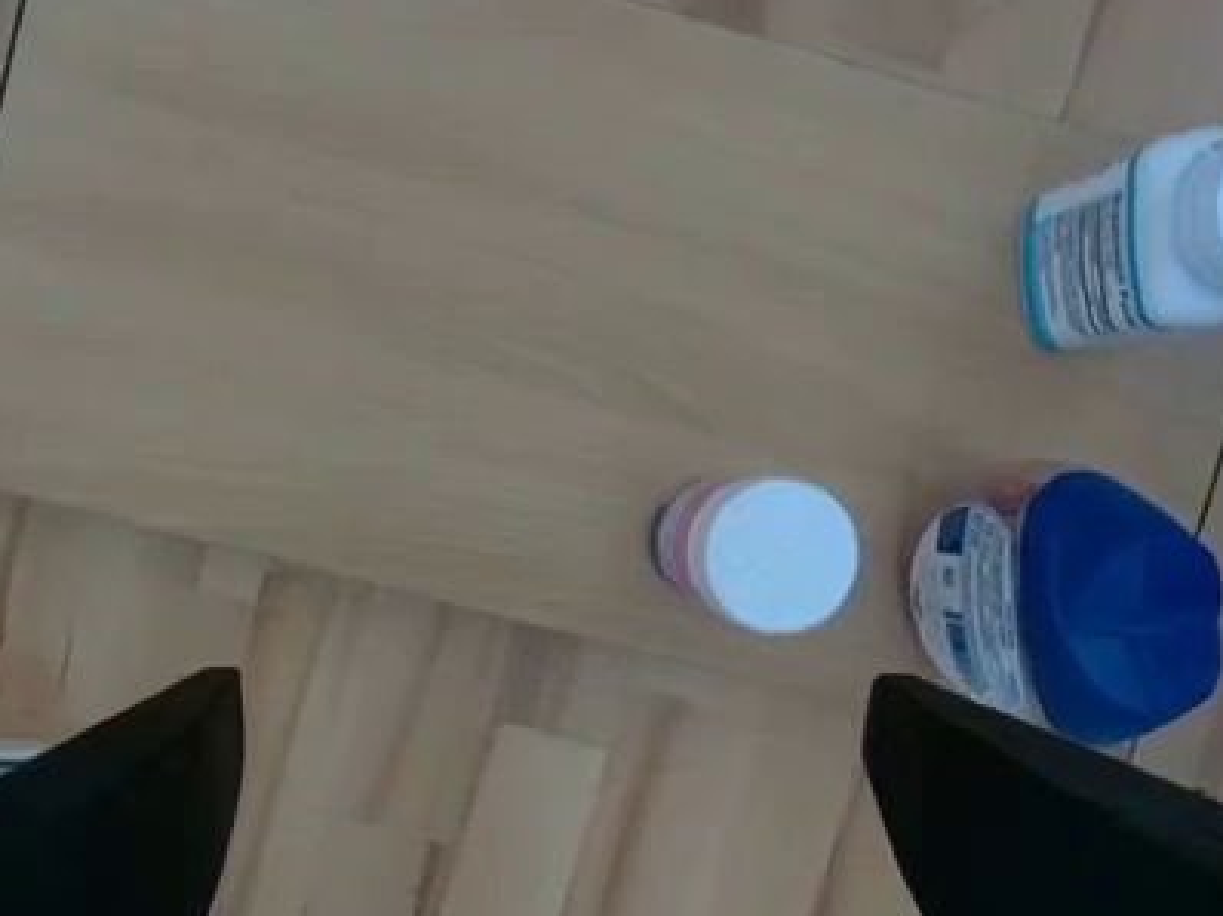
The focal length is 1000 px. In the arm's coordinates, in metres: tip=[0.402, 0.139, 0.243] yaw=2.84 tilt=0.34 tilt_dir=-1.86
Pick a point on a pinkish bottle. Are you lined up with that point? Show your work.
Pinkish bottle: at (763, 551)
Going straight down, the gripper lands at: (524, 609)
Gap right in the picture ~ 0.055 m
Gap up in the picture ~ 0.018 m
Picture right, in the arm's axes = (cos(yaw), sin(yaw)) = (cos(2.84), sin(2.84)) = (-0.955, 0.297)
Picture up, in the arm's axes = (-sin(yaw), cos(yaw)) = (-0.297, -0.955)
Move = gap right * picture right + gap up * picture up = 0.055 * (-0.955, 0.297) + 0.018 * (-0.297, -0.955) = (-0.058, -0.001) m
Goal = tip + move = (0.402, 0.139) + (-0.058, -0.001) = (0.344, 0.138) m
Distance to move = sqrt((-0.058)**2 + (-0.001)**2) = 0.058 m
Lined up (within 0.02 m)? 0.058 >= 0.02, so no
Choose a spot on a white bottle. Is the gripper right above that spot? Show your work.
White bottle: at (1196, 232)
Going straight down, the gripper lands at: (524, 609)
Gap right in the picture ~ 0.161 m
Gap up in the picture ~ 0.096 m
Picture right, in the arm's axes = (cos(yaw), sin(yaw)) = (cos(2.84), sin(2.84)) = (-0.955, 0.297)
Picture up, in the arm's axes = (-sin(yaw), cos(yaw)) = (-0.297, -0.955)
Move = gap right * picture right + gap up * picture up = 0.161 * (-0.955, 0.297) + 0.096 * (-0.297, -0.955) = (-0.182, -0.044) m
Goal = tip + move = (0.402, 0.139) + (-0.182, -0.044) = (0.220, 0.095) m
Distance to move = sqrt((-0.182)**2 + (-0.044)**2) = 0.187 m
Lined up (within 0.02 m)? 0.187 >= 0.02, so no
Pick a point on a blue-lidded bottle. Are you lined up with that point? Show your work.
Blue-lidded bottle: at (1067, 610)
Going straight down, the gripper lands at: (524, 609)
Gap right in the picture ~ 0.126 m
Gap up in the picture ~ 0.005 m
Picture right, in the arm's axes = (cos(yaw), sin(yaw)) = (cos(2.84), sin(2.84)) = (-0.955, 0.297)
Picture up, in the arm's axes = (-sin(yaw), cos(yaw)) = (-0.297, -0.955)
Move = gap right * picture right + gap up * picture up = 0.126 * (-0.955, 0.297) + 0.005 * (-0.297, -0.955) = (-0.122, 0.033) m
Goal = tip + move = (0.402, 0.139) + (-0.122, 0.033) = (0.280, 0.172) m
Distance to move = sqrt((-0.122)**2 + 0.033**2) = 0.126 m
Lined up (within 0.02 m)? 0.126 >= 0.02, so no
